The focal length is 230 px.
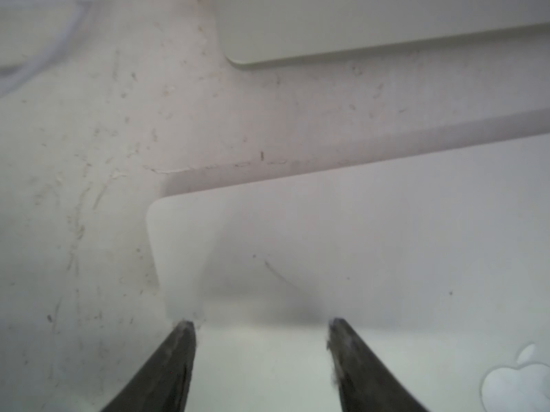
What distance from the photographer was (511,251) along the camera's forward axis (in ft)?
0.359

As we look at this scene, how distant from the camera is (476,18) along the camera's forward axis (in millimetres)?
96

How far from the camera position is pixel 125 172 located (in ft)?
0.361

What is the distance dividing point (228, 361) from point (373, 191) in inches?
4.37

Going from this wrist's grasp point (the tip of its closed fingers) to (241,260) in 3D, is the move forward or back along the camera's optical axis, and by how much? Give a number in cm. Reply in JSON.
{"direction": "forward", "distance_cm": 2.1}

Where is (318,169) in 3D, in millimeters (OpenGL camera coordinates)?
(20, 16, -109)

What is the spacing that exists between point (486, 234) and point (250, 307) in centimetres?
11.4

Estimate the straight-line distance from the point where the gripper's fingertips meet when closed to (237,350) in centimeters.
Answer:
3.9

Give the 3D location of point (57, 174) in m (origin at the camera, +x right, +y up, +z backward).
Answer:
(-0.111, 0.015, -0.110)

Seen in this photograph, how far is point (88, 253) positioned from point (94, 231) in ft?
0.041

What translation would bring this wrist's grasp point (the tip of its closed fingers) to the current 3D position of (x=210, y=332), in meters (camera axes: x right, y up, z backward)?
(-0.029, -0.014, -0.027)

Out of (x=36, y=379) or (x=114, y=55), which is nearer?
(x=114, y=55)

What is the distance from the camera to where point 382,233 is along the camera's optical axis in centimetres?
11.0

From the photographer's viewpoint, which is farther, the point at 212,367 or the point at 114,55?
the point at 212,367

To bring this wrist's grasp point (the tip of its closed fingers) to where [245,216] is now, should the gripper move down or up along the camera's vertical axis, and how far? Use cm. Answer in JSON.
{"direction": "up", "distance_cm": 4.5}

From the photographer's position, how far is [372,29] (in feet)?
0.317

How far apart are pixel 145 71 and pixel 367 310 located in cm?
14.8

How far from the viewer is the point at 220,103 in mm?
105

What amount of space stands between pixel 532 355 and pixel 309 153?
0.433ft

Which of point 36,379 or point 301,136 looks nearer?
point 301,136

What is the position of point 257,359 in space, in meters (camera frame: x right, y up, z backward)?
(-0.009, -0.076, -0.123)

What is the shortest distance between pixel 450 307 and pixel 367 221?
2.04 inches

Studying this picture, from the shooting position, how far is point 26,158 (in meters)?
0.109

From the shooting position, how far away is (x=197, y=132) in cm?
10.7

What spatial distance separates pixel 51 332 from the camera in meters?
0.124
